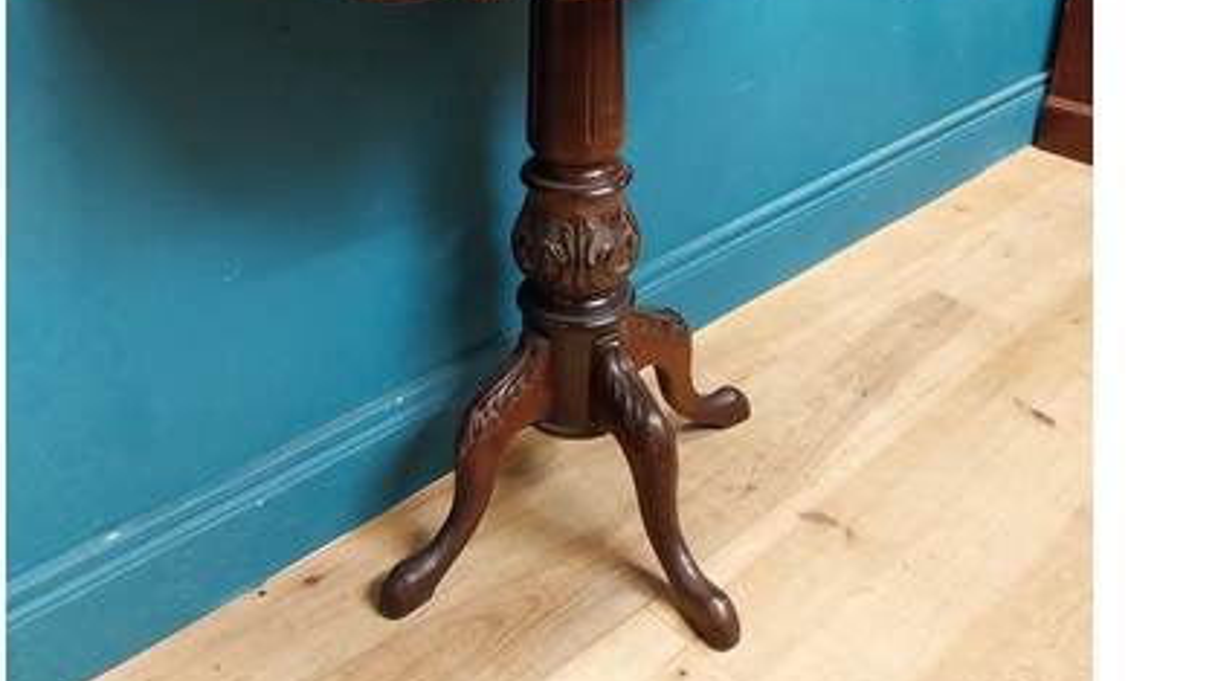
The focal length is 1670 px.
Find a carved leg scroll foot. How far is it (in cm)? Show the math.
Location: (656, 488)
Edge pixels: (601, 340), (717, 647)
Apparent size = √((717 − 601)² + (647 − 340)²) = 328 px
Real size ≈ 32.4 cm
Distance from the camera = focal length × real size ÷ apparent size = 1670 × 32.4 ÷ 328 = 165.0 cm
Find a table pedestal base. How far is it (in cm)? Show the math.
Location: (584, 320)
Edge pixels: (578, 1), (711, 644)
Apparent size = √((711 − 578)² + (644 − 1)²) = 657 px
Real size ≈ 64.6 cm
Distance from the camera = focal length × real size ÷ apparent size = 1670 × 64.6 ÷ 657 = 164.2 cm
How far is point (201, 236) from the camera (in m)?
1.56
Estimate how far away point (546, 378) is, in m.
1.69
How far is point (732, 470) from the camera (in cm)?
186.1
